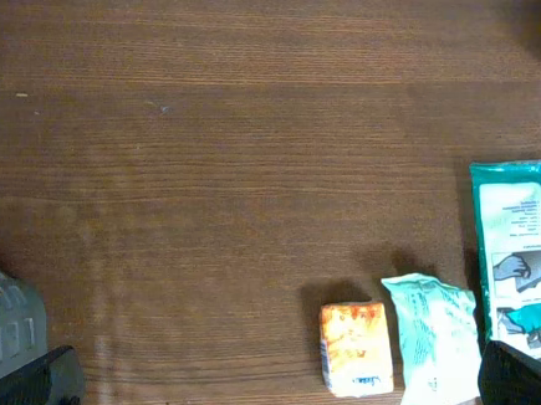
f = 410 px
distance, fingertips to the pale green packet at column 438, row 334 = 26.2 cm
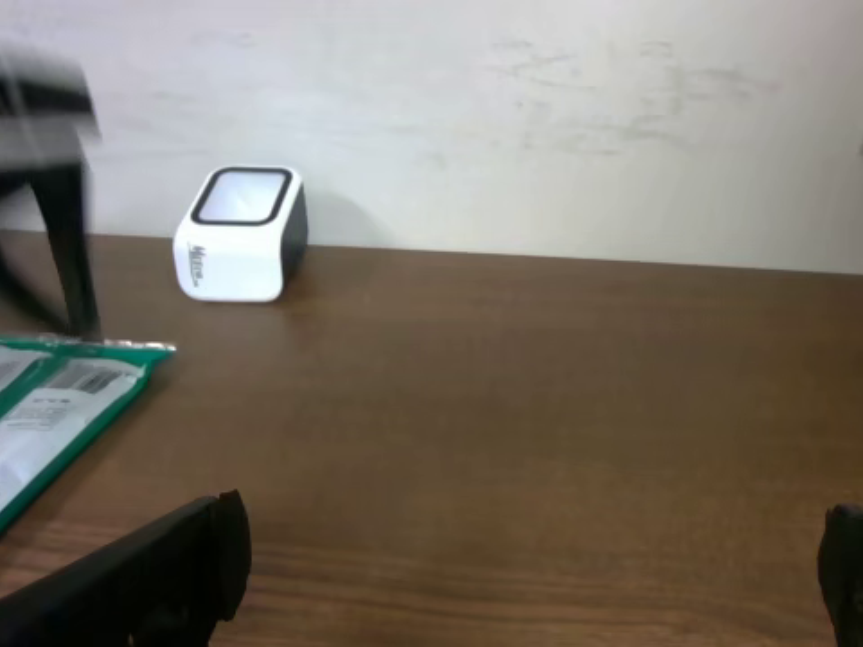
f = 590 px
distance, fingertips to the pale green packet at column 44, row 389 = 40.5 cm
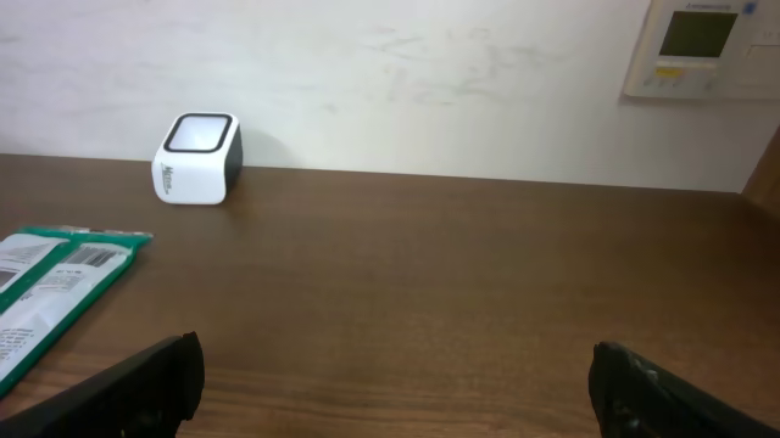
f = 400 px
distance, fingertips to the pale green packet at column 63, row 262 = 40.8 cm
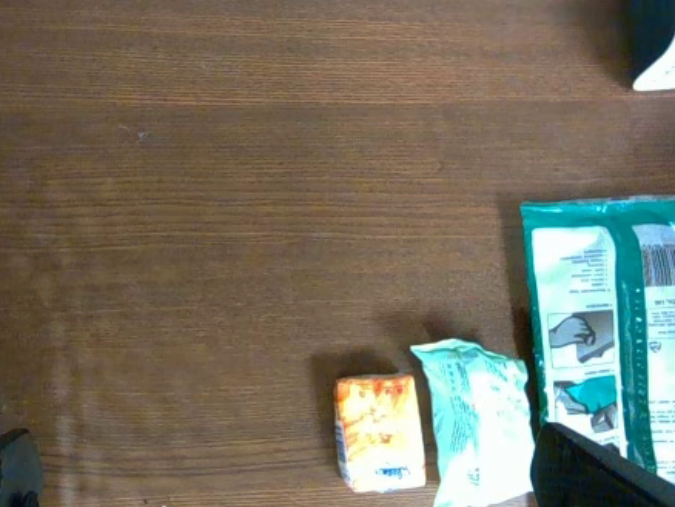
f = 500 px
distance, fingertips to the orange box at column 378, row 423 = 25.5 cm
